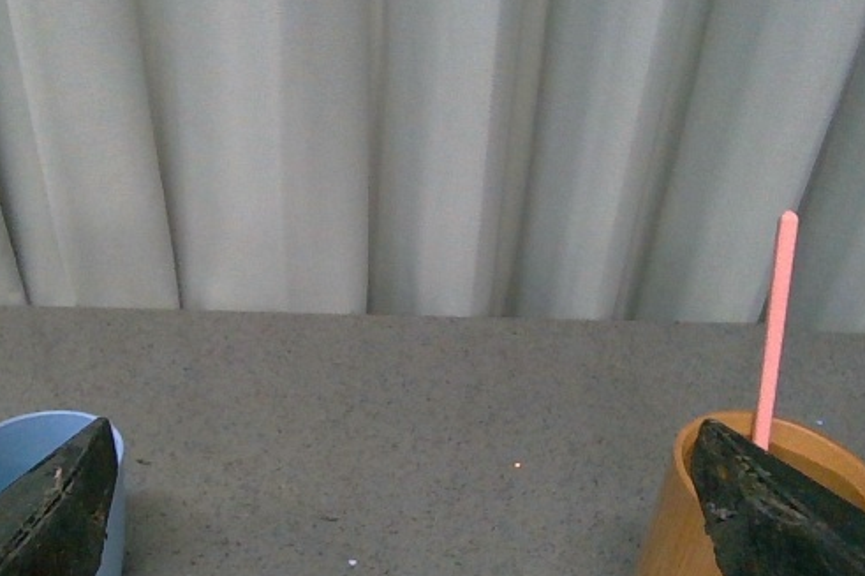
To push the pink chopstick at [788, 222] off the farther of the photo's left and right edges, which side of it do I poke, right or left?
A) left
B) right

B)

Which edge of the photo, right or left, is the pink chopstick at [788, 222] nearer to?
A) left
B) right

B)

